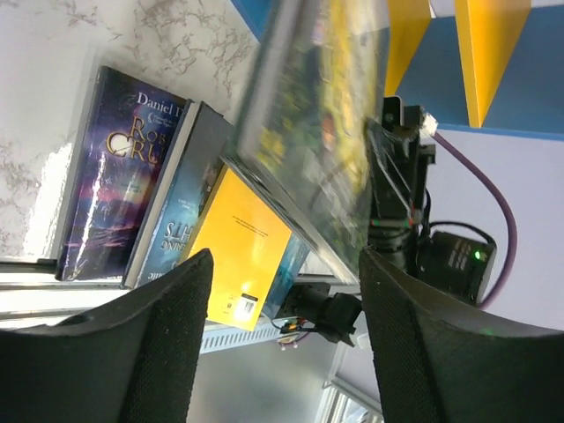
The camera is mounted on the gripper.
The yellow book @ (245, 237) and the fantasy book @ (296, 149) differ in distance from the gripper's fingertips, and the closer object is the fantasy book.
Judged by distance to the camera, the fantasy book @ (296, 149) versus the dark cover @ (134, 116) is closer.
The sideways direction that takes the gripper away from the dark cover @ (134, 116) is right.
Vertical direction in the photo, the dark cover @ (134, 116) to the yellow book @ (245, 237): down.
